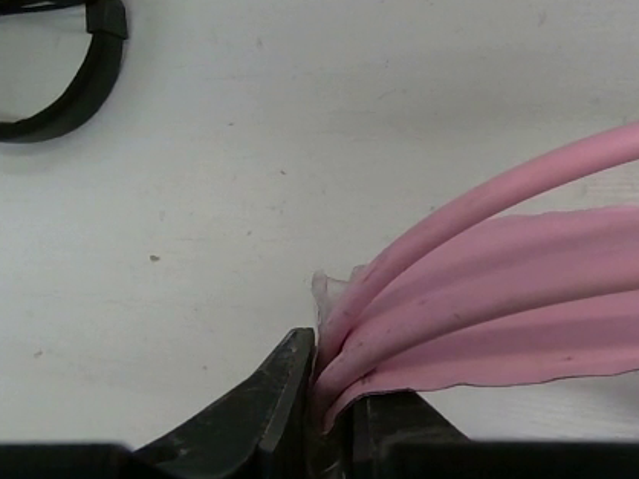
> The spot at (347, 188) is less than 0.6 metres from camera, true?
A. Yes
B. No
A
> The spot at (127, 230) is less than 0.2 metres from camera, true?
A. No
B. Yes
A
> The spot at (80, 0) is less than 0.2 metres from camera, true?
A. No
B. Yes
A
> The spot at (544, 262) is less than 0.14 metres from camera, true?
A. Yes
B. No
A
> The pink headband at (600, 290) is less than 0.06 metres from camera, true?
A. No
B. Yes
A
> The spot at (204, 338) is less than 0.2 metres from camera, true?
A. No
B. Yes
A
